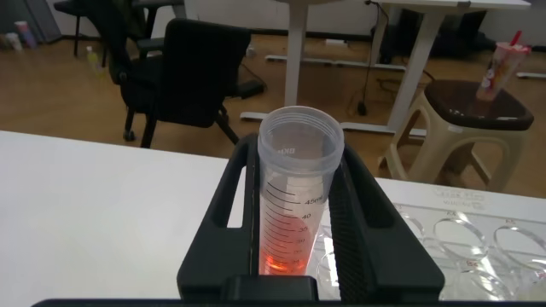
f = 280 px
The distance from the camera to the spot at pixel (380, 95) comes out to 1.95 metres.
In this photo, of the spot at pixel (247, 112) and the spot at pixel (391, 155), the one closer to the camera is the spot at pixel (391, 155).
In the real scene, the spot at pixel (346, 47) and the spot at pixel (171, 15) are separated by 1.66 metres, point to point.
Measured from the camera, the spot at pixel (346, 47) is 2.67 metres away.
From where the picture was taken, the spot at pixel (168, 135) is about 1.54 metres away.
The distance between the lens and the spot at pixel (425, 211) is 0.27 metres.
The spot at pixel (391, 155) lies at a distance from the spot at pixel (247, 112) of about 0.86 metres.
